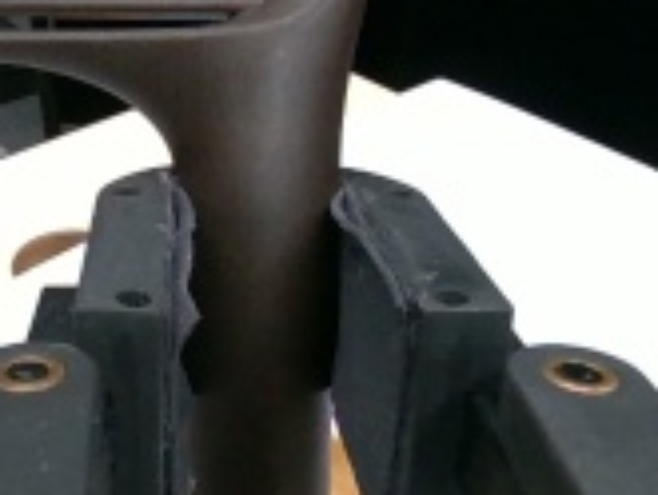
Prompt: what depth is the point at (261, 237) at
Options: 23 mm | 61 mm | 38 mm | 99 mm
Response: 99 mm

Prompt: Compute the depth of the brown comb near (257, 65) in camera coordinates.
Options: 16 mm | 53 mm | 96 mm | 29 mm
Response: 96 mm

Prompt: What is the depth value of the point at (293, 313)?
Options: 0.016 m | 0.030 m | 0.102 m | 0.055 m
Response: 0.102 m

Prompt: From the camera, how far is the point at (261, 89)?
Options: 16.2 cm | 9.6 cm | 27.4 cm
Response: 9.6 cm

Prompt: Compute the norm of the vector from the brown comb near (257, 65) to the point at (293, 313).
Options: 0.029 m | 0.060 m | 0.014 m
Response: 0.029 m

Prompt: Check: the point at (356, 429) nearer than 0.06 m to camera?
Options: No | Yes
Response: No

